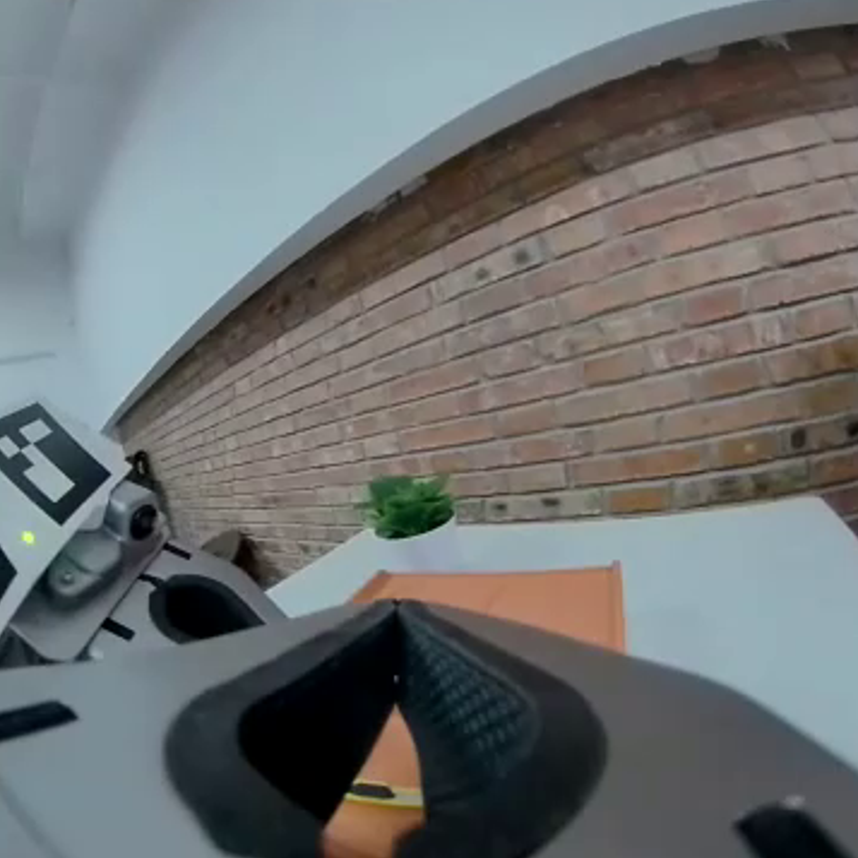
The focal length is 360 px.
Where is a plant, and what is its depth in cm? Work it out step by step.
Pixel: (404, 508)
Endpoints: (361, 507), (453, 507)
Size in pixels = 453 - 361 = 92 px
Physical size ≈ 11.8 cm
Distance from the camera = focal length * physical size / size in pixels = 360 * 11.8 / 92 = 46.2 cm
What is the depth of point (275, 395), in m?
1.142
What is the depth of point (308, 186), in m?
0.714
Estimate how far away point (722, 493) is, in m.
0.493
